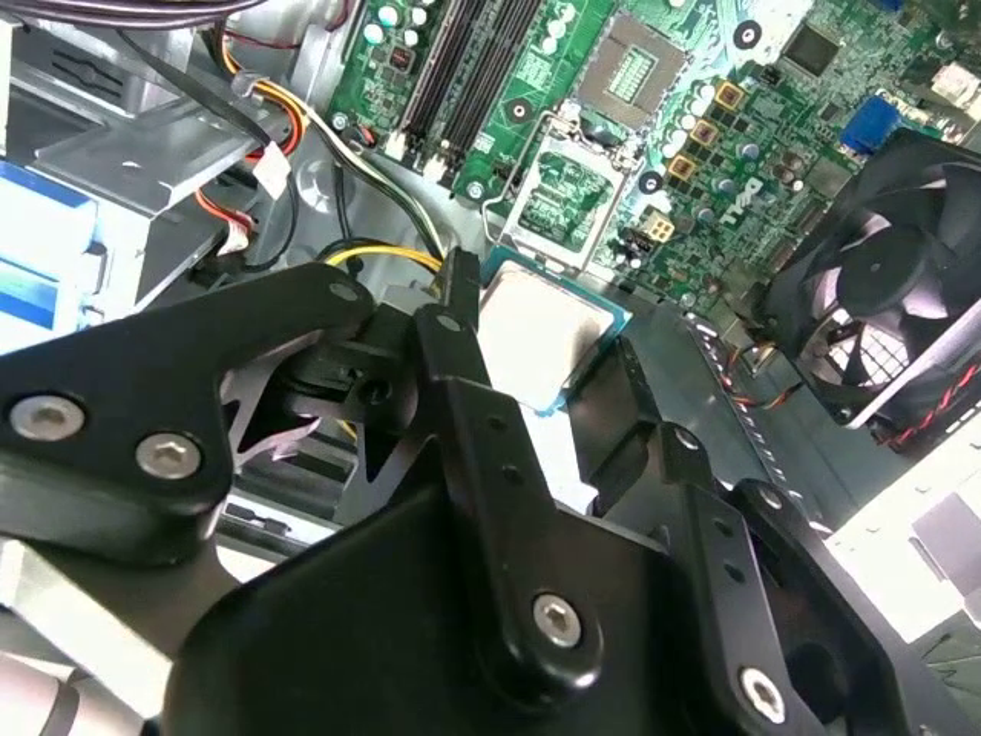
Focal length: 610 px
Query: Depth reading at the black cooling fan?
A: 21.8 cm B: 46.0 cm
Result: A
